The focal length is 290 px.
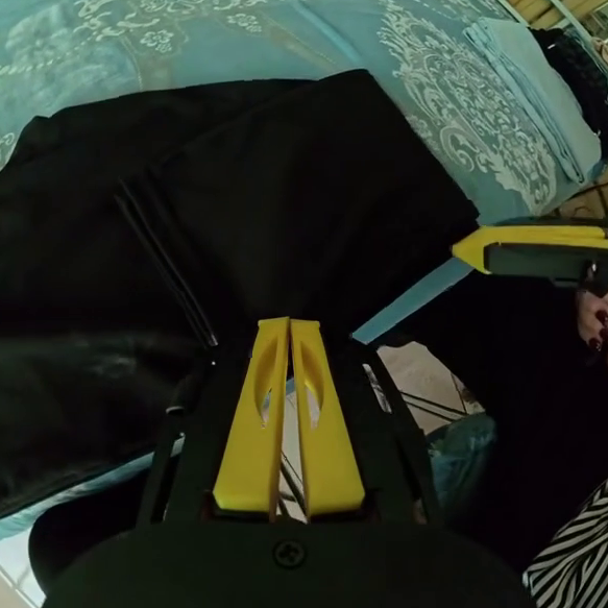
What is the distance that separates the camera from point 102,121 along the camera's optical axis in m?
0.20

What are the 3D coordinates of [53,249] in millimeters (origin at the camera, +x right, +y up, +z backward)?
(-203, 50, -184)

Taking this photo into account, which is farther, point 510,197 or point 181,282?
point 510,197

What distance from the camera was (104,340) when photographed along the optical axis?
7.26 inches

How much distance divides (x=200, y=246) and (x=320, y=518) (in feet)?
0.67

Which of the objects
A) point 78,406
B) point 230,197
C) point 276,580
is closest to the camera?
point 276,580

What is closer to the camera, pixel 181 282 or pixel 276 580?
pixel 276 580

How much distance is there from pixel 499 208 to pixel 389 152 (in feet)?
0.62

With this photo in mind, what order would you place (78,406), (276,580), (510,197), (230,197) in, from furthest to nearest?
(510,197) > (230,197) > (78,406) > (276,580)

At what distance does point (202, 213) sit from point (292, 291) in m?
0.10

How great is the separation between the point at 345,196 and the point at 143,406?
239 mm

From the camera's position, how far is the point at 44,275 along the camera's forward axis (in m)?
0.18

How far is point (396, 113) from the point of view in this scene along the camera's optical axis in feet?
0.93

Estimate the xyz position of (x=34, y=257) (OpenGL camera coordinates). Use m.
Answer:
(-0.220, 0.045, -0.177)

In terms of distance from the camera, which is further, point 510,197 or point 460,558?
point 510,197

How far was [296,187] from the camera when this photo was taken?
240 mm

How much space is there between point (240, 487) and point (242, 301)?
165 mm

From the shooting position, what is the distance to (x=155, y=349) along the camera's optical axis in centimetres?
19.6

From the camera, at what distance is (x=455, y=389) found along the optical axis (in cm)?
95.5

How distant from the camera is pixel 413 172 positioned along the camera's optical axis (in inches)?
10.99

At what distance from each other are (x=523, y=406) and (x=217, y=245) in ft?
1.18

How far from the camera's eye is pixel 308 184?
24.3 cm

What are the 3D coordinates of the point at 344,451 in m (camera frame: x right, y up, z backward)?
(0.011, -0.038, -0.070)
